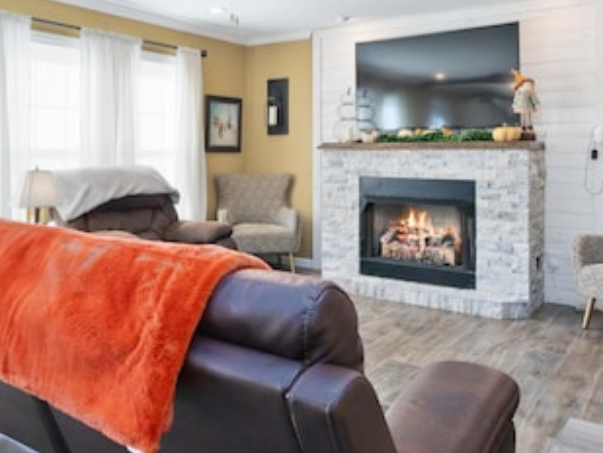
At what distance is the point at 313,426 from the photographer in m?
0.95

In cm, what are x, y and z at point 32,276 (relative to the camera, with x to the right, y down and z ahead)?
(-60, 11, 128)

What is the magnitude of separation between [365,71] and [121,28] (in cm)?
239

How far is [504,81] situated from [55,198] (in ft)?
12.5

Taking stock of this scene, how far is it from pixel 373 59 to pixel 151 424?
5.28 m

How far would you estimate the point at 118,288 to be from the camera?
44.8 inches

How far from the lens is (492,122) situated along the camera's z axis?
5282mm

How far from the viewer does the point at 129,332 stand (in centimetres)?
109

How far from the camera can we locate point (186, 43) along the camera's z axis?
589cm

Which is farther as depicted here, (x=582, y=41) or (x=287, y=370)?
(x=582, y=41)

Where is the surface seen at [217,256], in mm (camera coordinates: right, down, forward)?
(-168, 57, 1171)

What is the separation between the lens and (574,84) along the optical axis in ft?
16.6

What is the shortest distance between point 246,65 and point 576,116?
3.46m

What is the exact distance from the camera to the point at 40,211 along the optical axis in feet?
14.3

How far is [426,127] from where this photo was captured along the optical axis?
5.57m

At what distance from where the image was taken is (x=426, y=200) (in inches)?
214

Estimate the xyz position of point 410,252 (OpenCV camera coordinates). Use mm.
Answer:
(974, 225, 5639)

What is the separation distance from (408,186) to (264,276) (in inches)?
178

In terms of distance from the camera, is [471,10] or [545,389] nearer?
[545,389]

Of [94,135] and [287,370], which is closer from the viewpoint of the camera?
[287,370]

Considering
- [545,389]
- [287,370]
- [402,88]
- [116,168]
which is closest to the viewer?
[287,370]

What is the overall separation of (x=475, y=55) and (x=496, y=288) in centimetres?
201

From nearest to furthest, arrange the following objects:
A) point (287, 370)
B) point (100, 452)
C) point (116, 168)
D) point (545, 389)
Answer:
point (287, 370), point (100, 452), point (545, 389), point (116, 168)
